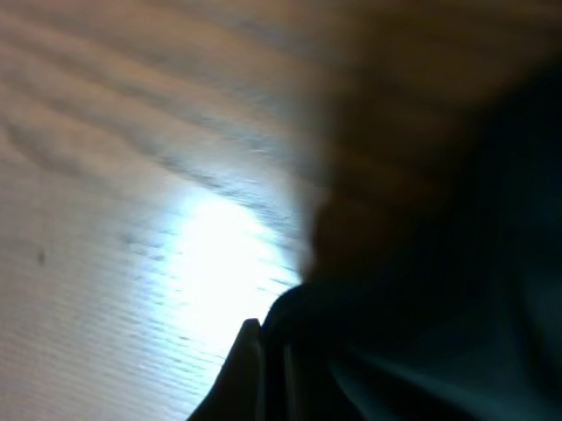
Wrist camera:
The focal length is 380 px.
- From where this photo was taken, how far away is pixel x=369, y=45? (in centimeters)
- 10.5 cm
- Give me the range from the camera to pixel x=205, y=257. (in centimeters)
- 13.3 cm
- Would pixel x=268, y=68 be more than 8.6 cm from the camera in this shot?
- Yes
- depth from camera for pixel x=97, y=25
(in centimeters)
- 11.3 cm
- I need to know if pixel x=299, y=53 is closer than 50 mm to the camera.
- No
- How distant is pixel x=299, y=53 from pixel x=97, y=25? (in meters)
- 0.062 m
